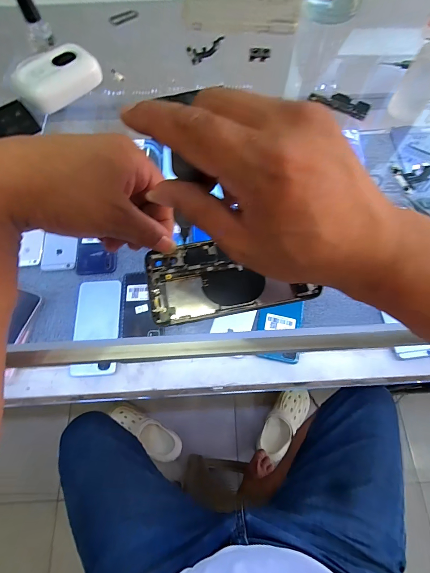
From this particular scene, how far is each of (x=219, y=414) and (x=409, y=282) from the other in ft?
3.260

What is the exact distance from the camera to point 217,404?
104.4 cm

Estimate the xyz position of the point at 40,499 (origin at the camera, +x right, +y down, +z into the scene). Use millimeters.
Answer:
(-552, 672, 934)

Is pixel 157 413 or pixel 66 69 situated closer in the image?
pixel 66 69

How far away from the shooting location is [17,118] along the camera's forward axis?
324 millimetres

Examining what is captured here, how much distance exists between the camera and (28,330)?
0.504 m

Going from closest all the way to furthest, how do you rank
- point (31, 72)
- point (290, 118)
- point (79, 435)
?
point (290, 118) → point (31, 72) → point (79, 435)

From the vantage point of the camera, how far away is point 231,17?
389 millimetres

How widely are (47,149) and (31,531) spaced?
3.929 feet

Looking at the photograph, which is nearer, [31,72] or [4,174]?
[4,174]

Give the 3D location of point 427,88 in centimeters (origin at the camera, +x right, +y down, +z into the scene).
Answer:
(21.0, -19.6, 29.3)

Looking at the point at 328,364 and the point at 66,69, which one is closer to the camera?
the point at 66,69

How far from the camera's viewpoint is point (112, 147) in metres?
0.192

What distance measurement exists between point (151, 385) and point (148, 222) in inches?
13.40

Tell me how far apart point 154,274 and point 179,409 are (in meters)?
0.902

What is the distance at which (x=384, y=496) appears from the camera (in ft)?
1.661

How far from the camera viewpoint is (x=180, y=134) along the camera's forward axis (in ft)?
0.459

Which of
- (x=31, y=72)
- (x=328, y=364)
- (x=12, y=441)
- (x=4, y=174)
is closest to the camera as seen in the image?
(x=4, y=174)

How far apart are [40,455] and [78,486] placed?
0.547m

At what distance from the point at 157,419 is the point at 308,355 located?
2.339 feet

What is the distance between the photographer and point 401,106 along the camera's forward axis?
0.318 meters

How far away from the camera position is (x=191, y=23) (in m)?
0.381

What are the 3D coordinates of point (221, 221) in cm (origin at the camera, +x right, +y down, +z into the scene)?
(0.3, -3.6, 16.5)
